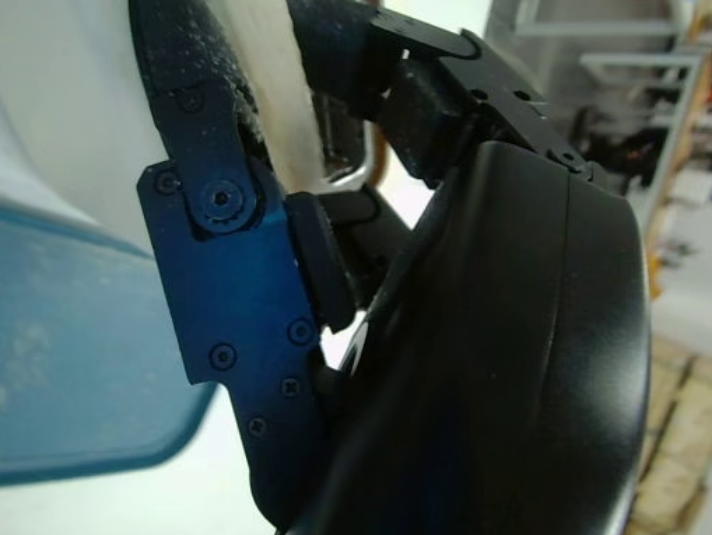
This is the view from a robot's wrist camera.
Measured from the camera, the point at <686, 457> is 279.7 centimeters away.
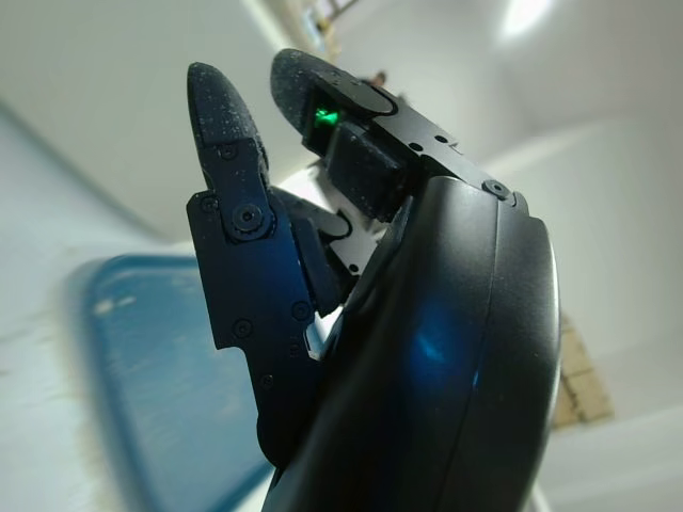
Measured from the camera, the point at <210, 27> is 16.9 centimeters away.
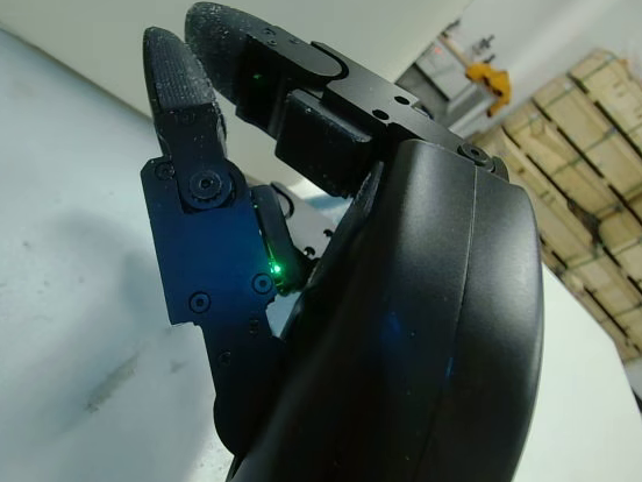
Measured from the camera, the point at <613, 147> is 294.1 centimeters away.
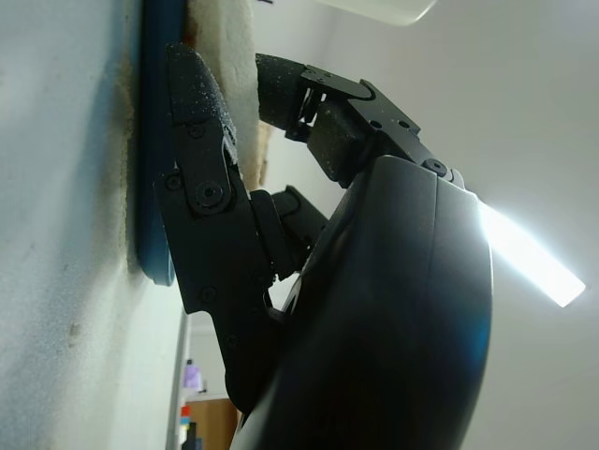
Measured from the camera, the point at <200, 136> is 7.6 centimeters away.
